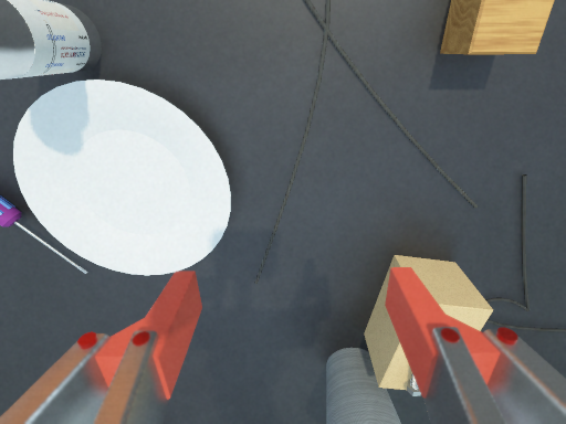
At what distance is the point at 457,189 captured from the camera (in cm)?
27.1

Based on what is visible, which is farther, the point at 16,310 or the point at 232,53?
the point at 16,310

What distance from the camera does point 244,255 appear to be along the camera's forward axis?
310 mm

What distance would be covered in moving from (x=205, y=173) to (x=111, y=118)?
82mm

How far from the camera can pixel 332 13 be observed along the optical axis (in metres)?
0.212

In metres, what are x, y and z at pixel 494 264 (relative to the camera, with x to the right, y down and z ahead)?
(0.217, 0.054, 0.313)

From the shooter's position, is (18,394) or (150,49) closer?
(150,49)

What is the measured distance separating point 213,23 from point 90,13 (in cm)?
8.6

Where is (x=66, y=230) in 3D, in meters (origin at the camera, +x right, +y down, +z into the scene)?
(-0.199, 0.017, 0.280)

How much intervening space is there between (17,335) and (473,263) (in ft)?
1.734

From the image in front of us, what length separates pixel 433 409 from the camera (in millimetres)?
82

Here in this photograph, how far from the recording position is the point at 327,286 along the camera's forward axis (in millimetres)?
328

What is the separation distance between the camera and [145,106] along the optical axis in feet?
0.748

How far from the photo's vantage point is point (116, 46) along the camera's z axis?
222 mm

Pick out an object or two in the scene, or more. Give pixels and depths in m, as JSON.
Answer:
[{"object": "bottle", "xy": [45, 39], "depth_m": 0.170}, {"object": "block", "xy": [495, 27], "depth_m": 0.179}, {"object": "box", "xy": [448, 296], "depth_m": 0.261}, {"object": "plate", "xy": [122, 177], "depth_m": 0.266}, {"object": "screwdriver", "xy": [14, 216], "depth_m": 0.275}, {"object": "cup", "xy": [356, 391], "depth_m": 0.320}]

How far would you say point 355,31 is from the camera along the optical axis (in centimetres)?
21.7

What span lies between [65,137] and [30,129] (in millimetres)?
23

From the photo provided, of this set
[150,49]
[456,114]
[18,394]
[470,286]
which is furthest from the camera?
[18,394]
